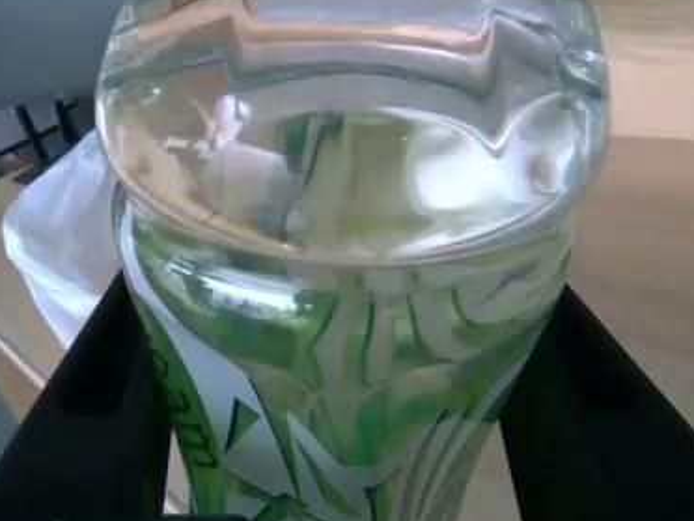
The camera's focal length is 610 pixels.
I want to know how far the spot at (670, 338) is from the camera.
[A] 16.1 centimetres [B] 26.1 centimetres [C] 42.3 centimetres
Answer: C
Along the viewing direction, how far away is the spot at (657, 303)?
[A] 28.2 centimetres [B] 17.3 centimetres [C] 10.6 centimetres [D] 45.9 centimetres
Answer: D
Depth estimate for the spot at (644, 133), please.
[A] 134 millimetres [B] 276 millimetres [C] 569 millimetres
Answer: C
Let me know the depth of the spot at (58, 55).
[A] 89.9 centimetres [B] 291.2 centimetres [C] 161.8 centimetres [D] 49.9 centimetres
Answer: A
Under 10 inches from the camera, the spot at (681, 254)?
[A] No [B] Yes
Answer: A
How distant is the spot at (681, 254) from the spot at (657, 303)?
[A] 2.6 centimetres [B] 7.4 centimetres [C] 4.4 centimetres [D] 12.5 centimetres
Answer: B
